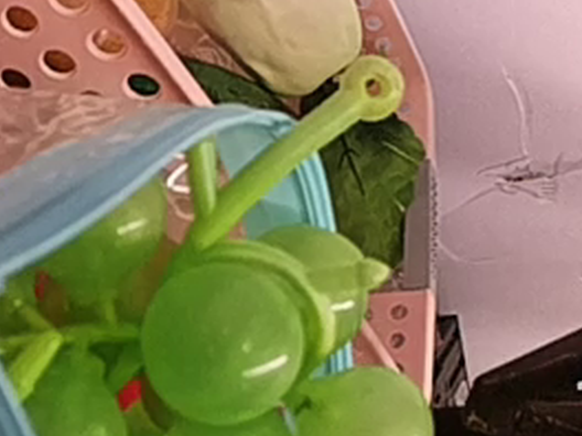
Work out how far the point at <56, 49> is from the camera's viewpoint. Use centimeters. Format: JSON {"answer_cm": 17.1}
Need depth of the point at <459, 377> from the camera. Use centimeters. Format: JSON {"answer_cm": 72.0}
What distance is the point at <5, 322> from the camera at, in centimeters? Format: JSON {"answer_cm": 8.3}
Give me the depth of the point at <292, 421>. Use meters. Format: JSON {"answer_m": 0.092}
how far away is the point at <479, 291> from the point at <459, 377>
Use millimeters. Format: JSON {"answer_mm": 88}
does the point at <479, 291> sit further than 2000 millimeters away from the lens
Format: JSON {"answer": false}
